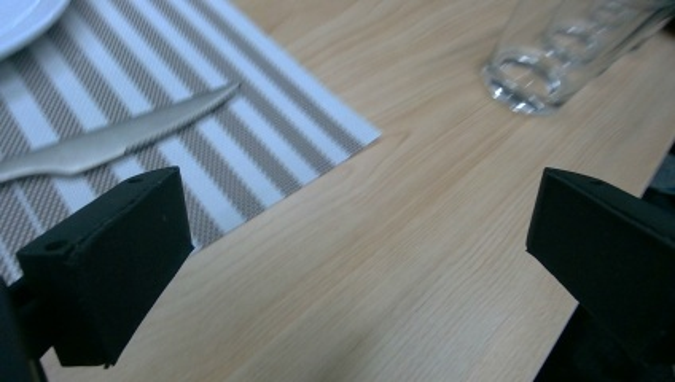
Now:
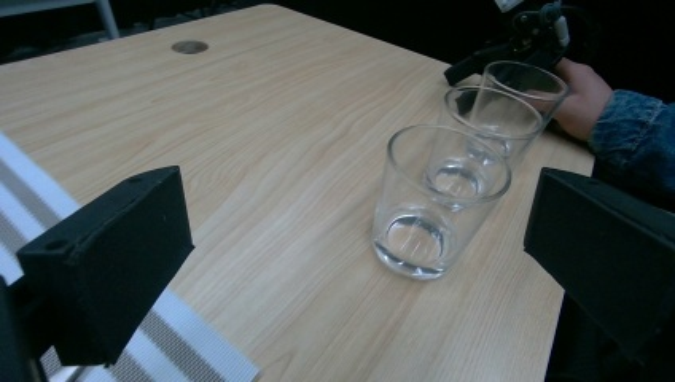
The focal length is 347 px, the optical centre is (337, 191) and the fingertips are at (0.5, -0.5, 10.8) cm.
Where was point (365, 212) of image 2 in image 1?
[477, 51]
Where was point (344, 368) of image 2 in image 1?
[454, 154]
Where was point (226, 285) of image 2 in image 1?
[347, 73]
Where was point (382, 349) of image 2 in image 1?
[489, 150]
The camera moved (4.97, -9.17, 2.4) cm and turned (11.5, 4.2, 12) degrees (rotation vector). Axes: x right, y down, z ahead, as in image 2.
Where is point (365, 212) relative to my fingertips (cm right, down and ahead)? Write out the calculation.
Same point in image 1: (477, 51)
Lens distortion: small
Without the rotation = (477, 51) rotated by (-11.5, -4.2, -12) degrees = (418, 108)
Disparity in y = 108 − 212 = -104 px
Pixels from centre = 108 − 191 = -83 px
Depth = (focal length × move down − pixels from centre × move ahead) ÷ disparity = (347 × (-9.17) − (-83) × 2.4) ÷ (-104) = (-3181.99 − (-199.2)) ÷ (-104) = -2982.79 ÷ (-104) = 28.7 cm
Right of the camera = (x − centre x) × depth ÷ focal length = (365 − 337) × 28.7 ÷ 347 = 2.3 cm
Down from the camera = (y − centre y) × depth ÷ focal length = (212 − 191) × 28.7 ÷ 347 = 1.7 cm
Offset = (right, down, depth) − fingertips = (2.3, 1.7, 28.7) − (0.5, -0.5, 10.8) = (1.8, 2.2, 17.9) cm
Is that point where the fingertips would close? no
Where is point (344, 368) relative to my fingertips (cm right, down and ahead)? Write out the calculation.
Same point in image 1: (454, 154)
Lens distortion: small
Without the rotation = (454, 154) rotated by (-11.5, -4.2, -12) degrees = (423, 203)
Disparity in y = 203 − 368 = -165 px
Pixels from centre = 203 − 191 = 12 px
Depth = (focal length × move down − pixels from centre × move ahead) ÷ disparity = (347 × (-9.17) − 12 × 2.4) ÷ (-165) = (-3181.99 − 28.8) ÷ (-165) = -3210.79 ÷ (-165) = 19.5 cm
Right of the camera = (x − centre x) × depth ÷ focal length = (344 − 337) × 19.5 ÷ 347 = 0.4 cm
Down from the camera = (y − centre y) × depth ÷ focal length = (368 − 191) × 19.5 ÷ 347 = 9.9 cm
Offset = (right, down, depth) − fingertips = (0.4, 9.9, 19.5) − (0.5, -0.5, 10.8) = (-0.1, 10.4, 8.7) cm
Is that point where the fingertips would close? no
